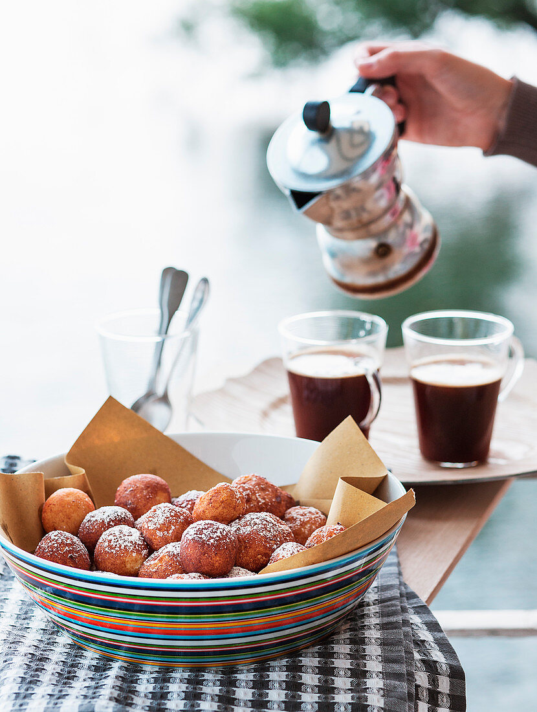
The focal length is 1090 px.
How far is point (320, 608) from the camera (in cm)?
55.9
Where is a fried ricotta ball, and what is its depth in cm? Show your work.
Location: (263, 495)
Edge pixels: (233, 479), (288, 507)
Span in pixels = sqrt((288 - 233)^2 + (507 - 479)^2) = 62 px
Physical span ≈ 3.6 cm
Depth = focal length * physical span / span in pixels = 1090 * 3.6 / 62 = 63.3 cm
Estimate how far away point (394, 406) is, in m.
0.923
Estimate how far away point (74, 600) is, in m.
0.551
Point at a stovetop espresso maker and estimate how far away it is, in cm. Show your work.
Location: (354, 191)
Edge pixels: (316, 101), (396, 291)
Span in pixels = sqrt((396 - 316)^2 + (291 - 101)^2) = 206 px
Physical span ≈ 14.5 cm
Depth = focal length * physical span / span in pixels = 1090 * 14.5 / 206 = 76.7 cm
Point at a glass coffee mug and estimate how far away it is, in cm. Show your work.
Location: (459, 381)
Edge pixels: (453, 467), (464, 311)
Span in pixels = sqrt((464 - 453)^2 + (467 - 311)^2) = 156 px
Physical span ≈ 11.6 cm
Depth = focal length * physical span / span in pixels = 1090 * 11.6 / 156 = 81.1 cm
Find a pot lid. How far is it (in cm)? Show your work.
Location: (330, 142)
Edge pixels: (270, 172), (391, 112)
Span in pixels = sqrt((391 - 270)^2 + (172 - 112)^2) = 135 px
Physical span ≈ 9.2 cm
Depth = focal length * physical span / span in pixels = 1090 * 9.2 / 135 = 74.3 cm
